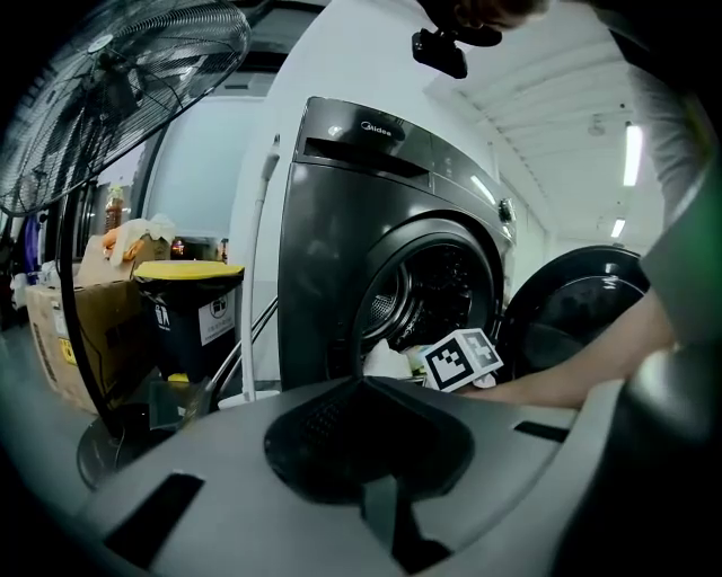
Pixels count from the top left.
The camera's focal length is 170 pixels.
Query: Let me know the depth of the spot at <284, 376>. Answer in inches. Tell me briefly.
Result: Looks like 8.5 inches.
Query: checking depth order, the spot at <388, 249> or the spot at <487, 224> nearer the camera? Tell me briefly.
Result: It looks like the spot at <388, 249> is nearer.
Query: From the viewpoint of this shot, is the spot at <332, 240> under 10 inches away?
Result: yes
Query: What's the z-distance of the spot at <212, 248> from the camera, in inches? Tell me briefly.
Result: 40.9 inches.
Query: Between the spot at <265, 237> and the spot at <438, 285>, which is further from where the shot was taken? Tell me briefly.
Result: The spot at <265, 237> sits farther back.
